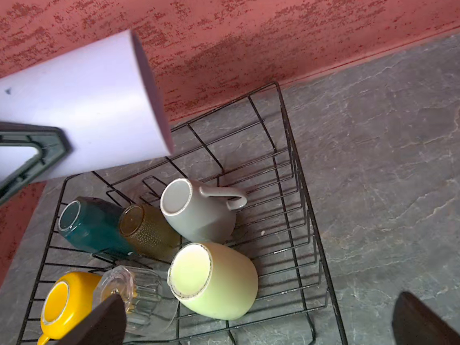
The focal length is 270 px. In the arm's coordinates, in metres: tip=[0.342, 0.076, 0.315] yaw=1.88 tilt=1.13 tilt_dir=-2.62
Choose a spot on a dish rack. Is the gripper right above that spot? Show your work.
Dish rack: pixel (290, 335)
Going straight down, the gripper lands at: (345, 344)
Gap right in the image ≈ -0.086 m
Gap up in the image ≈ 0.016 m
Image right, in the arm's axes = (cos(yaw), sin(yaw)) = (cos(1.88), sin(1.88)) = (-0.304, 0.953)
Image up, in the arm's axes = (-sin(yaw), cos(yaw)) = (-0.953, -0.304)
Move = gap right × image right + gap up × image up = -0.086 × (-0.304, 0.953) + 0.016 × (-0.953, -0.304) = (0.011, -0.087) m
Target = tip + move = (0.342, 0.076) + (0.011, -0.087) = (0.353, -0.011) m
Length of the move = √(0.011² + (-0.087)²) = 0.088 m
Lined up (within 0.02 m)? 0.088 ≥ 0.02, so no
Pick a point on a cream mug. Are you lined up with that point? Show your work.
Cream mug: pixel (198, 212)
Going straight down, the gripper lands at: (345, 344)
Gap right in the image ≈ -0.169 m
Gap up in the image ≈ 0.141 m
Image right, in the arm's axes = (cos(yaw), sin(yaw)) = (cos(1.88), sin(1.88)) = (-0.304, 0.953)
Image up, in the arm's axes = (-sin(yaw), cos(yaw)) = (-0.953, -0.304)
Move = gap right × image right + gap up × image up = -0.169 × (-0.304, 0.953) + 0.141 × (-0.953, -0.304) = (-0.083, -0.204) m
Target = tip + move = (0.342, 0.076) + (-0.083, -0.204) = (0.259, -0.128) m
Length of the move = √((-0.083)² + (-0.204)²) = 0.220 m
Lined up (within 0.02 m)? 0.220 ≥ 0.02, so no
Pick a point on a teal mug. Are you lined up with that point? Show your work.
Teal mug: pixel (89, 217)
Going straight down, the gripper lands at: (345, 344)
Gap right in the image ≈ -0.357 m
Gap up in the image ≈ 0.157 m
Image right, in the arm's axes = (cos(yaw), sin(yaw)) = (cos(1.88), sin(1.88)) = (-0.304, 0.953)
Image up, in the arm's axes = (-sin(yaw), cos(yaw)) = (-0.953, -0.304)
Move = gap right × image right + gap up × image up = -0.357 × (-0.304, 0.953) + 0.157 × (-0.953, -0.304) = (-0.041, -0.388) m
Target = tip + move = (0.342, 0.076) + (-0.041, -0.388) = (0.301, -0.312) m
Length of the move = √((-0.041)² + (-0.388)²) = 0.390 m
Lined up (within 0.02 m)? 0.390 ≥ 0.02, so no
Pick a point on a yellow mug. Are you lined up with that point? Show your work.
Yellow mug: pixel (70, 295)
Going straight down, the gripper lands at: (345, 344)
Gap right in the image ≈ -0.348 m
Gap up in the image ≈ 0.054 m
Image right, in the arm's axes = (cos(yaw), sin(yaw)) = (cos(1.88), sin(1.88)) = (-0.304, 0.953)
Image up, in the arm's axes = (-sin(yaw), cos(yaw)) = (-0.953, -0.304)
Move = gap right × image right + gap up × image up = -0.348 × (-0.304, 0.953) + 0.054 × (-0.953, -0.304) = (0.054, -0.348) m
Target = tip + move = (0.342, 0.076) + (0.054, -0.348) = (0.396, -0.272) m
Length of the move = √(0.054² + (-0.348)²) = 0.352 m
Lined up (within 0.02 m)? 0.352 ≥ 0.02, so no
